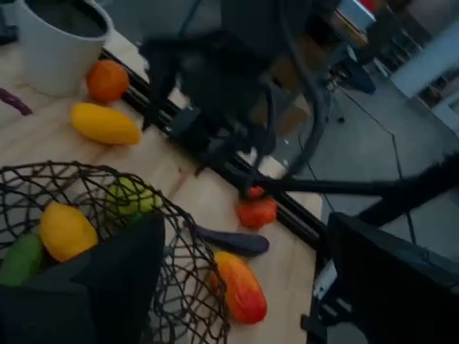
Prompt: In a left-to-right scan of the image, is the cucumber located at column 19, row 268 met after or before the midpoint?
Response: before

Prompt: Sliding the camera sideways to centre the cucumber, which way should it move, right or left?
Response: left

